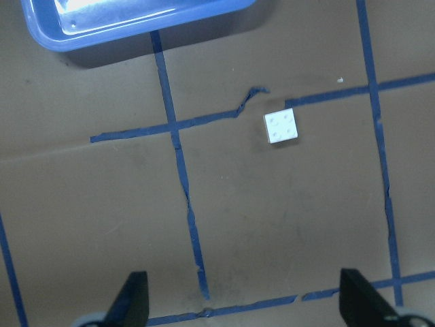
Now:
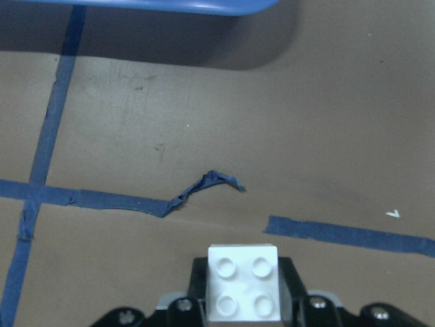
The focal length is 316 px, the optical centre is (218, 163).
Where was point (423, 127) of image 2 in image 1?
[346, 31]
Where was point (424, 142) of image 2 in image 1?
[348, 39]
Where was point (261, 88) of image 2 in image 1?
[262, 37]
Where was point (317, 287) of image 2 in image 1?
[314, 123]
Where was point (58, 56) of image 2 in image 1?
[153, 54]
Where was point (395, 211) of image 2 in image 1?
[340, 78]
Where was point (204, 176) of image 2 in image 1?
[249, 91]
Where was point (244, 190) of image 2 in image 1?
[269, 92]
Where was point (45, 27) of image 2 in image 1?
[139, 40]
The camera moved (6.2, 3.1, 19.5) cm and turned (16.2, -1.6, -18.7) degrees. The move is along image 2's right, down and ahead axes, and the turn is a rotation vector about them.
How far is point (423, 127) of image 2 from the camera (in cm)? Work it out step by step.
Same point in image 1: (346, 31)
Lens distortion: small
With the camera's turn undone = (346, 31) rotated by (-16.2, 1.6, 18.7) degrees = (369, 171)
Parallax in x = 369 - 423 = -54 px
Pixels from centre = 369 - 218 = 151 px
Depth = (focal length * move right - pixels from centre * move ahead) / parallax = (316 * 6.2 - 151 * 19.5) / (-54) = (1959.2 - 2944.5) / (-54) = -985.3 / (-54) = 18.2 cm
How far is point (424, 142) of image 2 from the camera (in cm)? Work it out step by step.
Same point in image 1: (348, 39)
Lens distortion: small
With the camera's turn undone = (348, 39) rotated by (-16.2, 1.6, 18.7) degrees = (370, 178)
Parallax in x = 370 - 424 = -54 px
Pixels from centre = 370 - 218 = 152 px
Depth = (focal length * move right - pixels from centre * move ahead) / parallax = (316 * 6.2 - 152 * 19.5) / (-54) = (1959.2 - 2964) / (-54) = -1004.8 / (-54) = 18.6 cm
